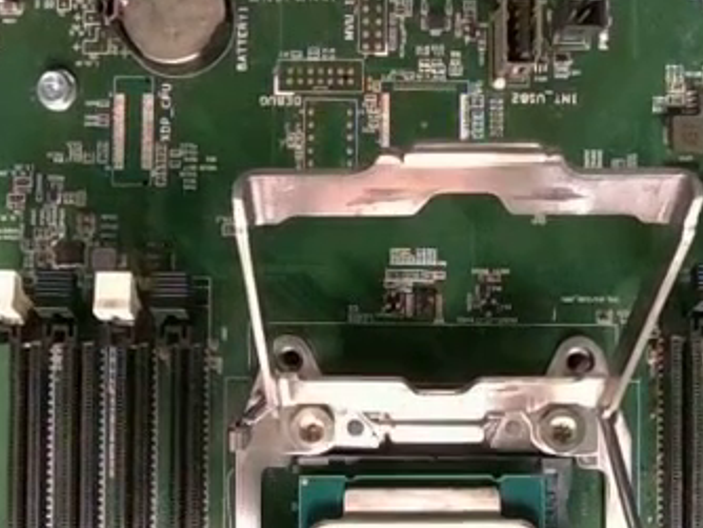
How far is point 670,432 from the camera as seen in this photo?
158mm

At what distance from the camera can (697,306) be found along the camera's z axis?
5.69 inches

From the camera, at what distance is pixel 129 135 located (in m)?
0.164

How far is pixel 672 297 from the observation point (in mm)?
161

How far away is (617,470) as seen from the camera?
6.09 inches

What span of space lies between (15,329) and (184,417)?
0.035m

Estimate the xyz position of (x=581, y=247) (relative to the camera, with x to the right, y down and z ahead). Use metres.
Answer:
(0.045, -0.003, 0.161)

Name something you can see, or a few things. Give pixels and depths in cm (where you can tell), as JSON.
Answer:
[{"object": "coin battery", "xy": [171, 11], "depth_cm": 15.7}, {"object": "cpu cover", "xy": [455, 184]}]

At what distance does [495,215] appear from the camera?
0.162m

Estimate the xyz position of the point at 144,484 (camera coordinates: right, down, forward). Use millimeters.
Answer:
(-39, 42, 159)

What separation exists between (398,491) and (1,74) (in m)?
0.112

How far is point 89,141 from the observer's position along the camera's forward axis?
0.537 ft

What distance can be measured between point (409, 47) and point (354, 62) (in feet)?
0.037

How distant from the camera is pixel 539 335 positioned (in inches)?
6.34

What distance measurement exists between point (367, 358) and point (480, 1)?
74 millimetres
